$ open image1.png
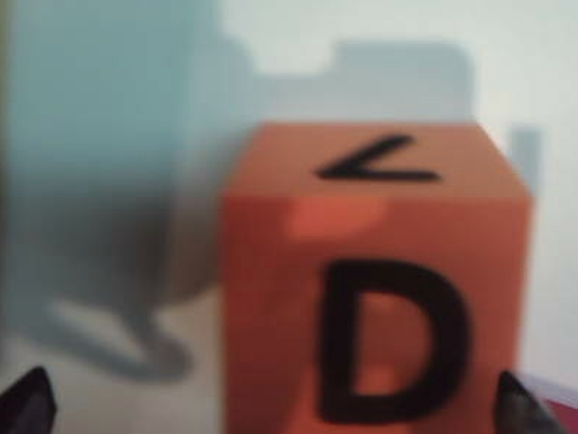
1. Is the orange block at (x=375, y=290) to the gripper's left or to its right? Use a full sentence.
In the photo, the orange block at (x=375, y=290) is found to the right of the gripper.
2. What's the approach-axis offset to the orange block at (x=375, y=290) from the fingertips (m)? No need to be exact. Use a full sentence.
Only counting the approach direction, the orange block at (x=375, y=290) is forward of the fingertip plane by 0.02 metres.
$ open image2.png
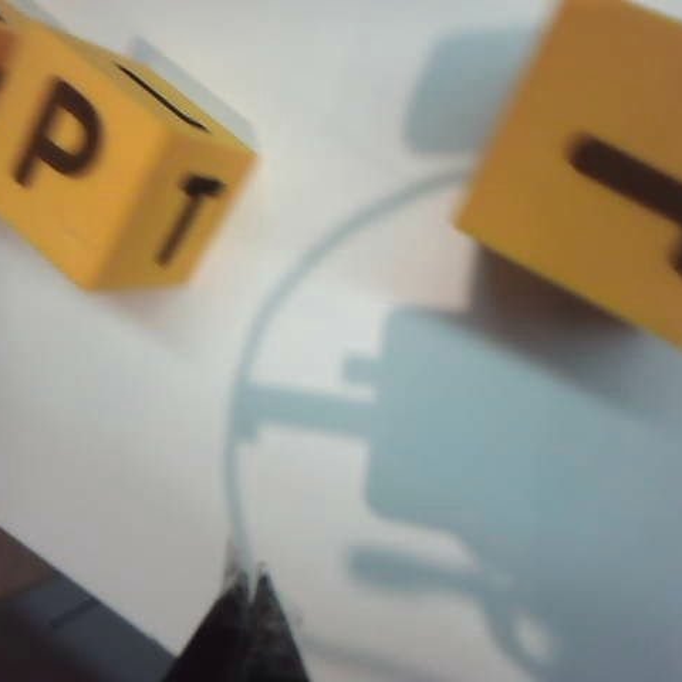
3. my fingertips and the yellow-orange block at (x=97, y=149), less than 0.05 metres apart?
No.
